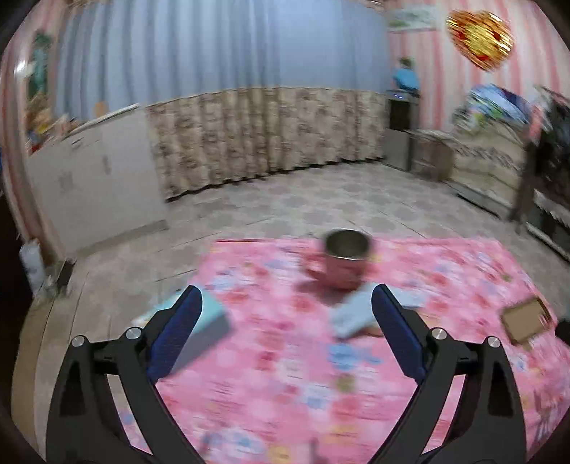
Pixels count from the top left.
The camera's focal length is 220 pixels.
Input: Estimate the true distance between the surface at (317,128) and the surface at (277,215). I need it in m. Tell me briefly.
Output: ~1.359 m
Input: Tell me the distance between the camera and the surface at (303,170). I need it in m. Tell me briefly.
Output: About 2.474 m from the camera.
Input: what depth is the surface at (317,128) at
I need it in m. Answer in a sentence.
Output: I'd say 2.325 m.
